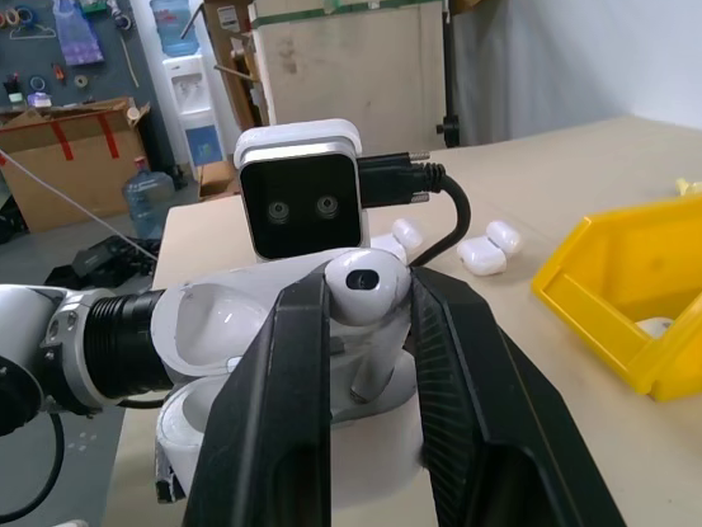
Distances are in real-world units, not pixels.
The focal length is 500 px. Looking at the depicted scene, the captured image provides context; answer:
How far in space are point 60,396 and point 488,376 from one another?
26.3cm

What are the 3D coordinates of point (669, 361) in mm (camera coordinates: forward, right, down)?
(264, 168, 52)

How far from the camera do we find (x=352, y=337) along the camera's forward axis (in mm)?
98

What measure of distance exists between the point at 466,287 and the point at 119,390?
237 millimetres

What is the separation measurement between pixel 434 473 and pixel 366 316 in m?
0.030

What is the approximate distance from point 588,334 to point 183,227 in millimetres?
523

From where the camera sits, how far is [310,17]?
997 millimetres

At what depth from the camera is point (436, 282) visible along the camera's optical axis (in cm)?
8.9

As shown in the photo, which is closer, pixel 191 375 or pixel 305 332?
pixel 305 332

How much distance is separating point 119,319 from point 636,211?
34.3 cm

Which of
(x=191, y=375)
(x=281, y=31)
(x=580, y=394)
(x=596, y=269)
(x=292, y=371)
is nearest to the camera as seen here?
(x=292, y=371)

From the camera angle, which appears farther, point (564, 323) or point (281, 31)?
point (281, 31)

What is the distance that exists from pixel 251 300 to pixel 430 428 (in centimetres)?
7.6

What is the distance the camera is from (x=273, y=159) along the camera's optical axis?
6.65 inches

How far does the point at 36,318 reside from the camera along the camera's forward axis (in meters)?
0.260

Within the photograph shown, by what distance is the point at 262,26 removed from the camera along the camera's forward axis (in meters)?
0.987

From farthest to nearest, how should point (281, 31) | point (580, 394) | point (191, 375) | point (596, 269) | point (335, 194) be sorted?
point (281, 31) → point (596, 269) → point (580, 394) → point (335, 194) → point (191, 375)

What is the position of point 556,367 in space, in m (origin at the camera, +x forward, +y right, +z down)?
(0.328, 0.135, 0.068)

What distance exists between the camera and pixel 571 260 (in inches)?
14.00

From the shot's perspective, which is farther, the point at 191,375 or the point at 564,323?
the point at 564,323

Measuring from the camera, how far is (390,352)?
0.337 feet

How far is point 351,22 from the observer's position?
1.016 m

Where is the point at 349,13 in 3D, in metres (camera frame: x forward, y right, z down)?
(1.009, -0.002, -0.508)
